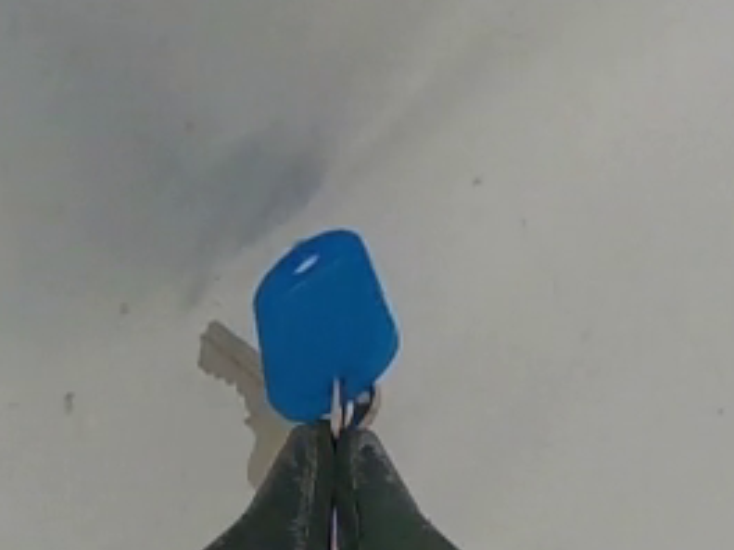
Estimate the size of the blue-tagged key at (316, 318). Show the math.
Real size ≈ 2.6 cm
Opposite edges: (291, 251), (347, 402)
Apparent size = sqrt((347 - 291)^2 + (402 - 251)^2) = 161 px
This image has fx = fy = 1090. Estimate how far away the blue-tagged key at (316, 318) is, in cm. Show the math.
Distance = focal length * real size / apparent size = 1090 * 2.6 / 161 = 17.6 cm
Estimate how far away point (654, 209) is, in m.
0.22
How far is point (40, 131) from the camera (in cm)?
18.0
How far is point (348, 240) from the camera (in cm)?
17.5
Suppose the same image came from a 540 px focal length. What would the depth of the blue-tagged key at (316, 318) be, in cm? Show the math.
Distance = focal length * real size / apparent size = 540 * 2.6 / 161 = 8.7 cm
